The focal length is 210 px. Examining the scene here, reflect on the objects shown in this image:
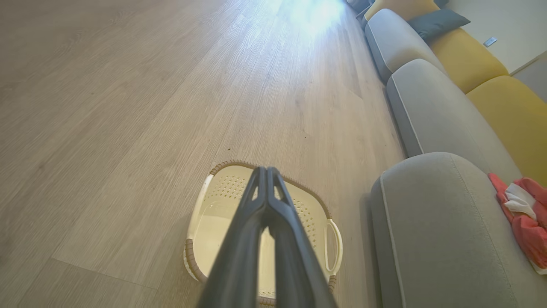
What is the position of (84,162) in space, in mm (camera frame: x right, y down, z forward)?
(-391, 34, 424)

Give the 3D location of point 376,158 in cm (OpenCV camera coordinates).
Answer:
(53.1, 6.2, 104.5)

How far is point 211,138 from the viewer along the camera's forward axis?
61.3cm

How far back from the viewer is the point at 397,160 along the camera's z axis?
115.3 cm

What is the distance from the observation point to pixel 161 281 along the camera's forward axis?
0.385 meters

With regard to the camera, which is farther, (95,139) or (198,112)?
(198,112)

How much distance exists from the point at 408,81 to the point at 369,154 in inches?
32.39

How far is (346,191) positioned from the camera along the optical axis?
0.796m

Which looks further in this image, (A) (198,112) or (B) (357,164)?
(B) (357,164)

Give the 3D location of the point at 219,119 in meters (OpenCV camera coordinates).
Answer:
(-0.167, -0.085, 0.663)

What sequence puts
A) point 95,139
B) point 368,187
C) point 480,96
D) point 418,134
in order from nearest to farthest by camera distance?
1. point 95,139
2. point 368,187
3. point 418,134
4. point 480,96

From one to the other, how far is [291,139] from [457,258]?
564mm

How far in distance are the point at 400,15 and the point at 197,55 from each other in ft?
8.865

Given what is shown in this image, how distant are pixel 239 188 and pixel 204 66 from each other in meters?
0.508

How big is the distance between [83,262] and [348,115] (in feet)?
3.796

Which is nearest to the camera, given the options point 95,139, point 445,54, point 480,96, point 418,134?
point 95,139

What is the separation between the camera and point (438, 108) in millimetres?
1153

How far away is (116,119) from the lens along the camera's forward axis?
50.2 cm

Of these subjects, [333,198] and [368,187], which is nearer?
[333,198]

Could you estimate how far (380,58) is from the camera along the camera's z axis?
73.12 inches

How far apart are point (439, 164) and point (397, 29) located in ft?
6.040

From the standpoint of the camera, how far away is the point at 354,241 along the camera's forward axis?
0.683 meters

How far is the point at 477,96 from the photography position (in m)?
1.557
